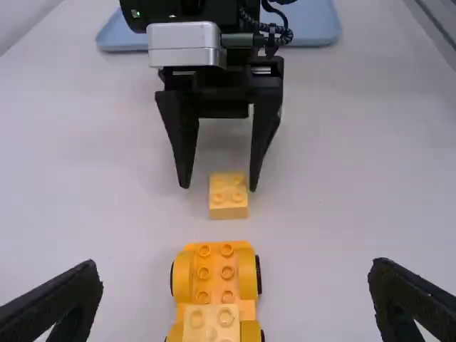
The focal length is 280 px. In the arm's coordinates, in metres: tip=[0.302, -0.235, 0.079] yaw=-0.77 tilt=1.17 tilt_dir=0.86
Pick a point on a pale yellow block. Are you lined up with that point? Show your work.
Pale yellow block: at (211, 324)
Where the gripper would land if it went straight down: (254, 327)
Gap right in the image ≈ -0.024 m
Gap up in the image ≈ 0.002 m
Image right, in the arm's axes = (cos(yaw), sin(yaw)) = (cos(-0.77), sin(-0.77)) = (0.718, -0.696)
Image up, in the arm's axes = (-sin(yaw), cos(yaw)) = (0.696, 0.718)
Move = gap right · image right + gap up · image up = -0.024 · (0.718, -0.696) + 0.002 · (0.696, 0.718) = (-0.016, 0.018) m
Target = tip + move = (0.302, -0.235) + (-0.016, 0.018) = (0.286, -0.217) m
Distance to move = √((-0.016)² + 0.018²) = 0.024 m
Lined up (within 0.02 m)? 0.024 ≥ 0.02, so no
